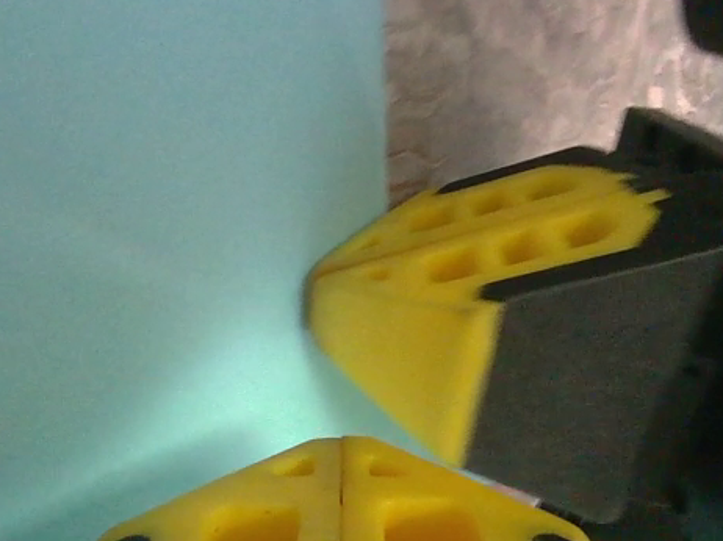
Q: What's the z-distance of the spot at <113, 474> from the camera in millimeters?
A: 98
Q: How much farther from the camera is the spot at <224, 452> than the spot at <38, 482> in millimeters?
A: 32
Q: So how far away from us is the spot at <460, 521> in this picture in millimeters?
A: 72
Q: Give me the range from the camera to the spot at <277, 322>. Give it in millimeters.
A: 120
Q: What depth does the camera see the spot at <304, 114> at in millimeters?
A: 107
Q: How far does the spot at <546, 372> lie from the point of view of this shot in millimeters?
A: 103
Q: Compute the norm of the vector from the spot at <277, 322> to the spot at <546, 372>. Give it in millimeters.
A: 50
